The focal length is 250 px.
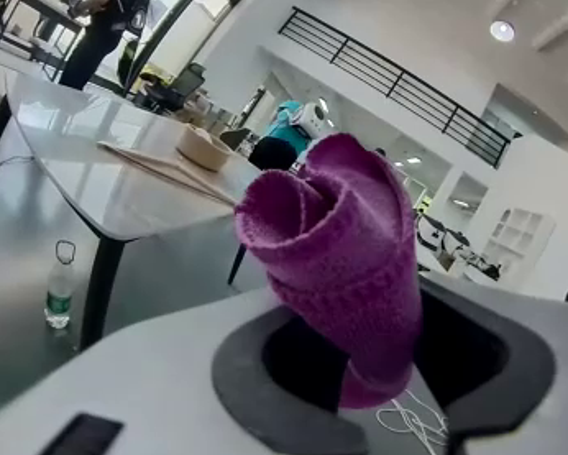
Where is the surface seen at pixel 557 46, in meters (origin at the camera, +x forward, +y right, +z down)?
(2.318, 6.167, -3.913)

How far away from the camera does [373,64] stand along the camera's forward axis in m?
4.389

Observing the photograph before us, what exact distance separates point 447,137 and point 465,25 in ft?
10.097

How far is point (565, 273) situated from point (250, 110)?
799.4 cm

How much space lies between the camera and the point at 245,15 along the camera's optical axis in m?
3.868

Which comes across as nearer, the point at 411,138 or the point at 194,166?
the point at 194,166

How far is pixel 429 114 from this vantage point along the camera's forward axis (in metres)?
4.228

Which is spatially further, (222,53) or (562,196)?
(222,53)

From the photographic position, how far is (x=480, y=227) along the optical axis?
12.589ft

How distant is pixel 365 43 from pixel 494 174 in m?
4.338

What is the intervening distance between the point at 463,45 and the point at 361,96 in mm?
2967

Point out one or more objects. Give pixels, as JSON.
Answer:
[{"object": "cloth", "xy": [337, 247]}]

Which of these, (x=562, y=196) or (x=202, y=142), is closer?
(x=202, y=142)

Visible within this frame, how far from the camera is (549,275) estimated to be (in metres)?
2.062

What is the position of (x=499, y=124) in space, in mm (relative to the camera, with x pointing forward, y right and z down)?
(4448, 5596, -2482)

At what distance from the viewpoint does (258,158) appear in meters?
2.607

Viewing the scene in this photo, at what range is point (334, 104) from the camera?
655.5 cm

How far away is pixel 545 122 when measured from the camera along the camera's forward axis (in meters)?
3.529
